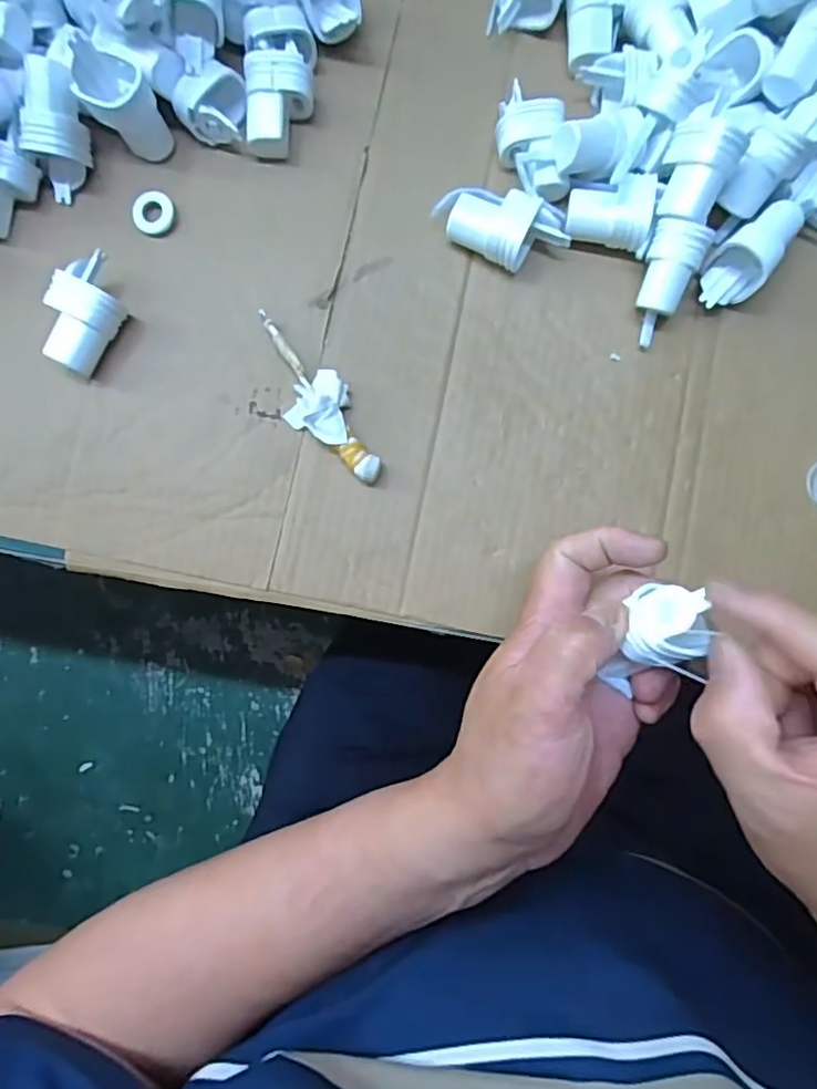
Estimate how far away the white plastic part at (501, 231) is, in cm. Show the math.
Edge pixels: (457, 190), (566, 247)
Real size ~ 6.6 cm
Size in the image = sqrt((566 - 457)**2 + (247 - 190)**2) = 123 px
Focal length ~ 640 px
Depth = focal length * real size / size in the image = 640 * 6.6 / 123 = 34.3 cm
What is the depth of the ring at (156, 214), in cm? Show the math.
Edge pixels: (153, 190), (153, 238)
Real size ~ 2.6 cm
Size in the image = 238 - 190 = 48 px
Depth = focal length * real size / size in the image = 640 * 2.6 / 48 = 34.7 cm
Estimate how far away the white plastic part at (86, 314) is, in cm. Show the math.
Edge pixels: (92, 252), (91, 377)
Real size ~ 6.6 cm
Size in the image = sqrt((92 - 91)**2 + (377 - 252)**2) = 125 px
Depth = focal length * real size / size in the image = 640 * 6.6 / 125 = 33.8 cm
